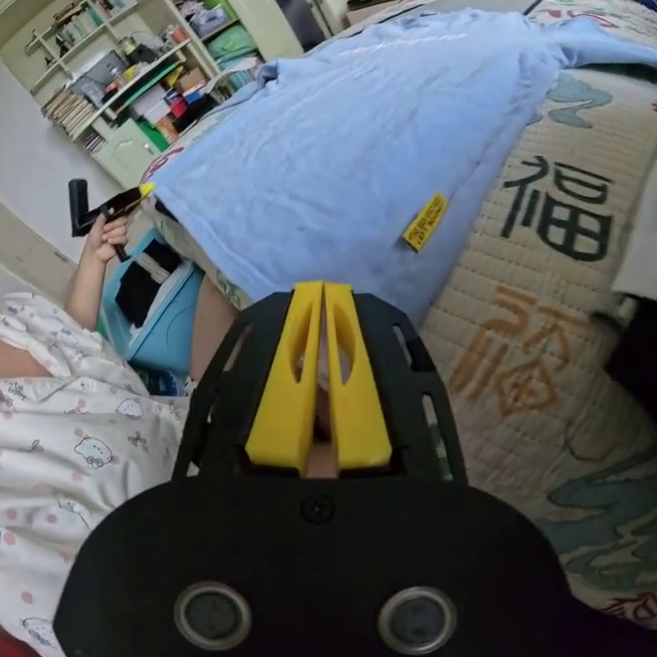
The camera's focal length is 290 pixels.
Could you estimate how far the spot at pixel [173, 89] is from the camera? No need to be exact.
roughly 206 centimeters

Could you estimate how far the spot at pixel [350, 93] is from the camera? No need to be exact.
roughly 36 centimeters

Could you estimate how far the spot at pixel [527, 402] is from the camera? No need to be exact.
roughly 16 centimeters

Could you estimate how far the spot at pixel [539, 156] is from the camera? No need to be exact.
roughly 20 centimeters

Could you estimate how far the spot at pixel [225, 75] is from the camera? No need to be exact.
roughly 180 centimeters

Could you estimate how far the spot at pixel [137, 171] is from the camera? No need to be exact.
roughly 212 centimeters

